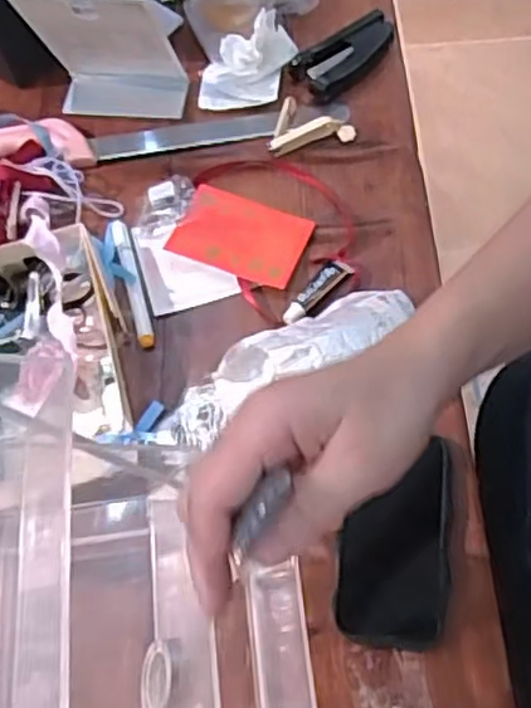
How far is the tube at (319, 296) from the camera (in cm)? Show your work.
Edge pixels: (283, 322), (348, 263)
Actual span across the view ~ 7.5 cm
Apparent span = sqrt((348 - 283)**2 + (322 - 263)**2) = 88 px
Focal length ~ 790 px
Depth = focal length * actual span / apparent span = 790 * 7.5 / 88 = 67.3 cm
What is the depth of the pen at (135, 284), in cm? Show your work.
Edge pixels: (116, 220), (151, 349)
Actual span across the view ~ 11.5 cm
Apparent span = sqrt((151 - 116)**2 + (349 - 220)**2) = 134 px
Depth = focal length * actual span / apparent span = 790 * 11.5 / 134 = 67.8 cm
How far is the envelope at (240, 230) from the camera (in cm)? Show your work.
Edge pixels: (182, 218), (300, 259)
Actual span across the view ~ 11.4 cm
Apparent span = sqrt((300 - 182)**2 + (259 - 218)**2) = 125 px
Depth = focal length * actual span / apparent span = 790 * 11.4 / 125 = 72.0 cm
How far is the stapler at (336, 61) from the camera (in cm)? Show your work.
Edge pixels: (298, 81), (393, 22)
Actual span across the view ~ 11.4 cm
Apparent span = sqrt((393 - 298)**2 + (81 - 22)**2) = 112 px
Depth = focal length * actual span / apparent span = 790 * 11.4 / 112 = 80.4 cm
